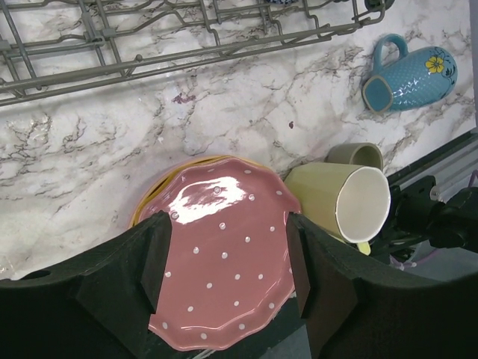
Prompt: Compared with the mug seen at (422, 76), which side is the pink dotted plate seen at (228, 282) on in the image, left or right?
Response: Left.

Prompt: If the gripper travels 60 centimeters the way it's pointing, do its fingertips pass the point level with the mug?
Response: Yes.

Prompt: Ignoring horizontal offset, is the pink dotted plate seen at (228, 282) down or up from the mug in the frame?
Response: Down.

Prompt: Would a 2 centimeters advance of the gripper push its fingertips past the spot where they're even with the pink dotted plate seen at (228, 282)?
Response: No.

